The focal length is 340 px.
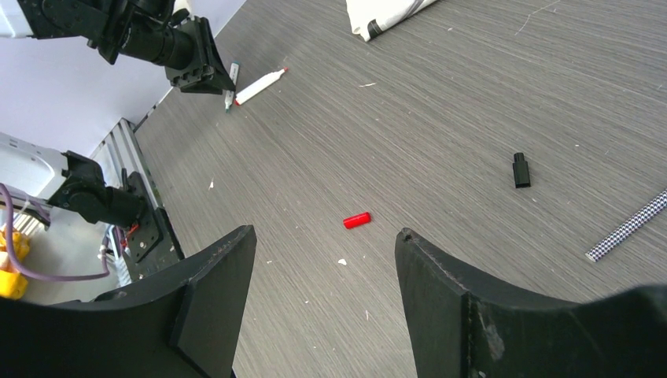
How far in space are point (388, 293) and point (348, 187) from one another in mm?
136

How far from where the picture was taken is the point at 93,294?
607 millimetres

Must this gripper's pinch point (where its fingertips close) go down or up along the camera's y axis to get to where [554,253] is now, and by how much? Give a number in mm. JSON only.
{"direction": "down", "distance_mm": 34}

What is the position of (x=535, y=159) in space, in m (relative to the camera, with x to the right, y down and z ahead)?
(0.199, -0.032, 0.326)

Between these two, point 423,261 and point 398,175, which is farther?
point 398,175

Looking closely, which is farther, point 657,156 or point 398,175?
point 398,175

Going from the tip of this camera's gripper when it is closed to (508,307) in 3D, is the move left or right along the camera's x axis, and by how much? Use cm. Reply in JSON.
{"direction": "right", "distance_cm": 3.4}

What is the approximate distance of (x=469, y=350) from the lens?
7.2 cm

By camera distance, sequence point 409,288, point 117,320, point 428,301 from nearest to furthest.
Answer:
point 117,320
point 428,301
point 409,288

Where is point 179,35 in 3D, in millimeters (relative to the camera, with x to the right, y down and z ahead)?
(-213, -223, 479)

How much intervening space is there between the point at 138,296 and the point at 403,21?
498mm

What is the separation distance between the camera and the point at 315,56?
0.539 meters

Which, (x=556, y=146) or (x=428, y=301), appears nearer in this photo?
(x=428, y=301)

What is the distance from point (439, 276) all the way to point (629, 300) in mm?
54

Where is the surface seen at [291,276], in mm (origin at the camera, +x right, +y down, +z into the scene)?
(-46, 101, 417)

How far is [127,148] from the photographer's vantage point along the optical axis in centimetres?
73.4

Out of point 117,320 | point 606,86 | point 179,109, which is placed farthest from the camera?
point 179,109

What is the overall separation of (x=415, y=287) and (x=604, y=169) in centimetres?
28.3

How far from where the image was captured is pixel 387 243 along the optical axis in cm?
37.0

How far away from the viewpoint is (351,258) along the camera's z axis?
386 millimetres

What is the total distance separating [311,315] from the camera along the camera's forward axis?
38.5 cm

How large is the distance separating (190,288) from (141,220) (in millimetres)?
591

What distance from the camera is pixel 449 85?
15.76 inches

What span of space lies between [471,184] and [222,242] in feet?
0.958

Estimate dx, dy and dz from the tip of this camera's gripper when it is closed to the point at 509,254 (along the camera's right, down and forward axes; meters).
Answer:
(0.167, 0.038, 0.159)

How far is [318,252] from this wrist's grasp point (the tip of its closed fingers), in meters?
0.266

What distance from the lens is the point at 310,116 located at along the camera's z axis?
498mm
